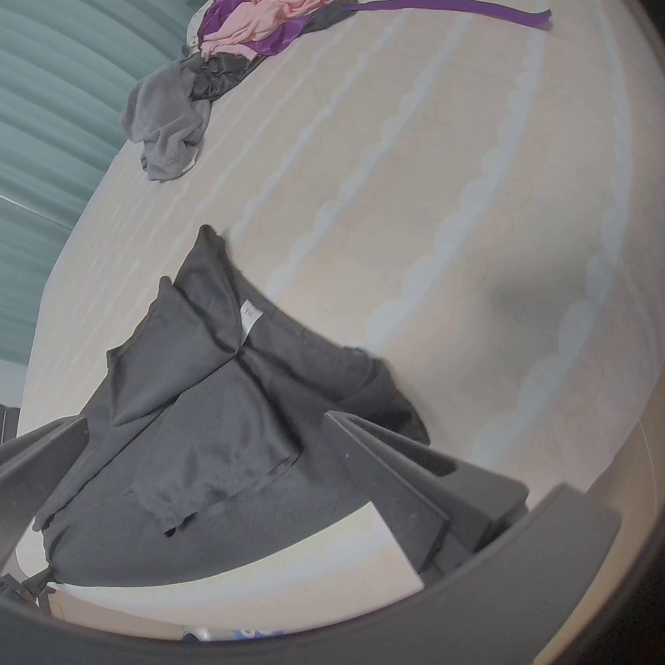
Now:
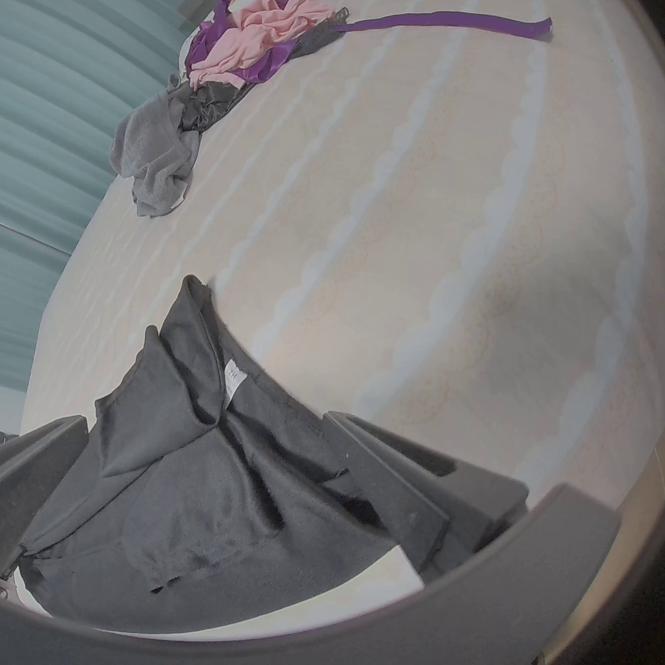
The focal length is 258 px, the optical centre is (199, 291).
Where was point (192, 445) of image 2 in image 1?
[209, 379]
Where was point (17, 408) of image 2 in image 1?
[19, 380]
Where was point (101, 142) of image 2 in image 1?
[106, 115]
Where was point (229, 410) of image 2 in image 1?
[246, 344]
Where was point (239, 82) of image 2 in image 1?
[251, 54]
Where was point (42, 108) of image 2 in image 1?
[46, 80]
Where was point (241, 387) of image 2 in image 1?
[256, 324]
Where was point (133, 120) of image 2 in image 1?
[145, 87]
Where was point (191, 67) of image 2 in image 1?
[203, 38]
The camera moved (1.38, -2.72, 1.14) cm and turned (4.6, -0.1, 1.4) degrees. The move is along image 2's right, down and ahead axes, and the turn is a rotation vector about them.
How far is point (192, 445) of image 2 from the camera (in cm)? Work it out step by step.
Match in image 1: (209, 379)
Lens distortion: too large to triangulate
Estimated depth ≈ 15.9 cm
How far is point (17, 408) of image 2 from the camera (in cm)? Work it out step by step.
Match in image 1: (19, 380)
Lens distortion: too large to triangulate
Estimated depth ≈ 201.3 cm
